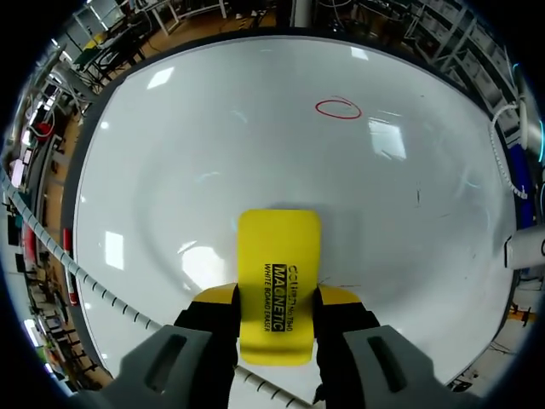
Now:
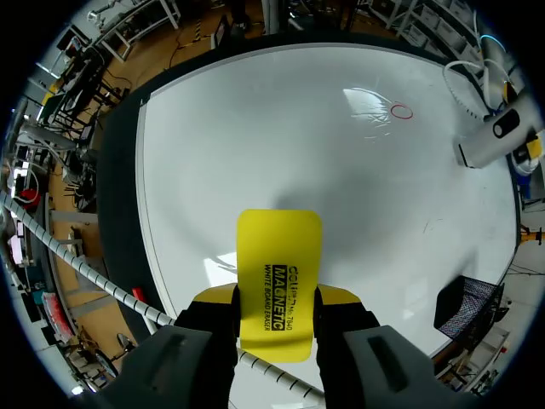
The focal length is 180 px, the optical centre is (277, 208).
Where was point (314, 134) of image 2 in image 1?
[190, 126]
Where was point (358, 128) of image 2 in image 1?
[243, 121]
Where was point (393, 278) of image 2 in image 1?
hidden
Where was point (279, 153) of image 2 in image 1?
[154, 143]
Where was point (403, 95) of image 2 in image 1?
[357, 91]
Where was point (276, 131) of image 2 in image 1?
[164, 122]
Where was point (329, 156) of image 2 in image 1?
[189, 151]
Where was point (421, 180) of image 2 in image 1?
[329, 211]
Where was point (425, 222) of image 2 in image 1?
hidden
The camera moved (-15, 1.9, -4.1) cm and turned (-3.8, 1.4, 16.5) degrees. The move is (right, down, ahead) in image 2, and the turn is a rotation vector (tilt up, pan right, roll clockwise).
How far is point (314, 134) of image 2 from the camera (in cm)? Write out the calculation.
In image 1: (190, 126)
Lens distortion: too large to triangulate
Estimated depth ~ 18.1 cm
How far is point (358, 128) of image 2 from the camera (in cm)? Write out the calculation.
In image 1: (243, 121)
Lens distortion: too large to triangulate
Estimated depth ~ 18.0 cm
